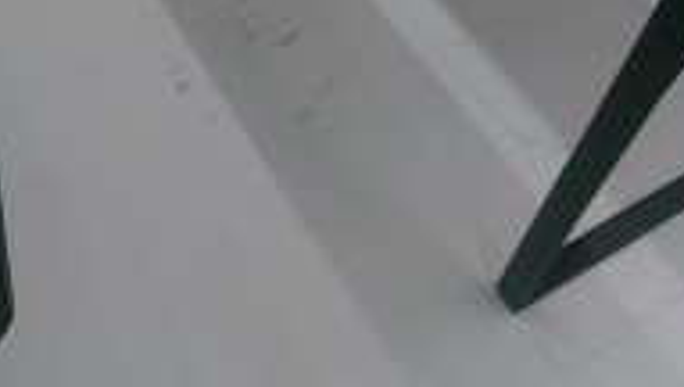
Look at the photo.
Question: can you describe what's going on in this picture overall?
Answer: it's a blurry view of a pale grey surface with lighter and darker diagonal bands and a few dark smudges. two dark bars meet in a pointed v shape on the right, and a sliver of something dark pokes in at the left edge.

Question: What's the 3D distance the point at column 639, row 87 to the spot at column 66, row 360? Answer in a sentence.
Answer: The direct distance between the point at column 639, row 87 and the spot at column 66, row 360 works out to 19.5cm.

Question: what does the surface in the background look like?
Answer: it's a plain, pale grey surface with some dark marks on it.

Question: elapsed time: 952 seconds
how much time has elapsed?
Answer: 952 seconds

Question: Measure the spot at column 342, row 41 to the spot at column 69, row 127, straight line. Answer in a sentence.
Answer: In the real scene, the spot at column 342, row 41 and the spot at column 69, row 127 are separated by 12.2cm, point to point.

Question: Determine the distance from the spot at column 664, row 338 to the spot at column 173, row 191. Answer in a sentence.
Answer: The direct distance between the spot at column 664, row 338 and the spot at column 173, row 191 works out to 18.4cm.

